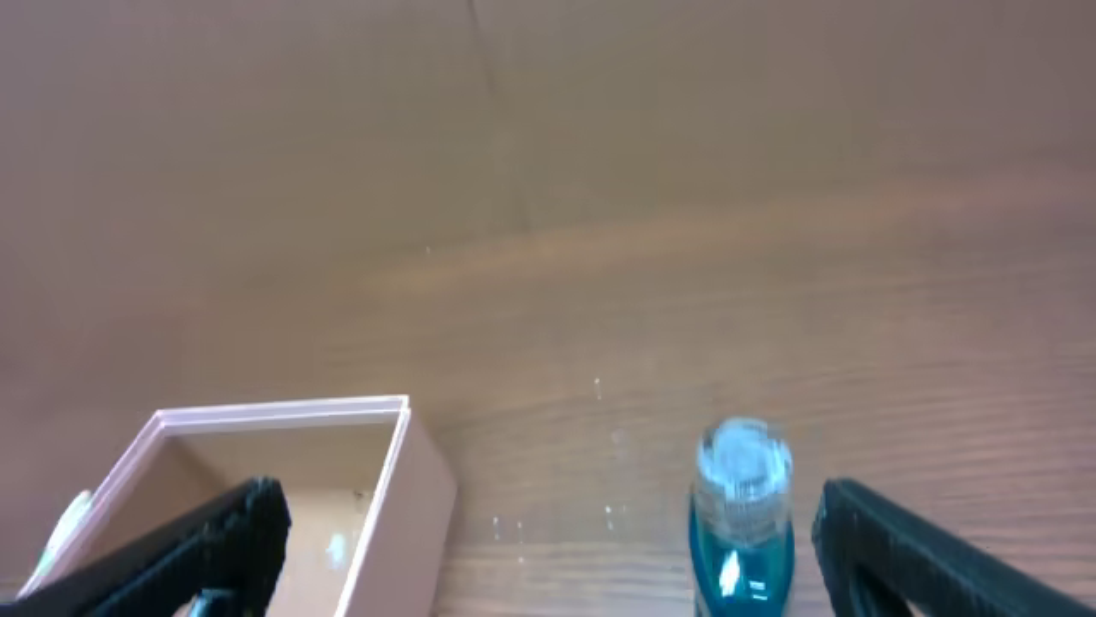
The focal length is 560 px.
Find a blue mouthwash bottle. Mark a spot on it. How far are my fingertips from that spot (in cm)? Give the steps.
Where the fingertips would meet: at (541, 510), depth ≈ 9.5 cm
Blue mouthwash bottle: at (740, 503), depth ≈ 17.6 cm
Forward = object depth − fingertip depth = 17.6 − 9.5 = 8.1 cm
Right of the fingertips ≈ 6.3 cm
Down from the fingertips ≈ 2.8 cm
Total distance = √(forward² + right² + down²) = √(8.1² + 6.3² + 2.8²) = 10.6 cm
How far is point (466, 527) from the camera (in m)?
0.376
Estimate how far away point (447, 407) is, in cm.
46.5
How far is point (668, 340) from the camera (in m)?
0.469
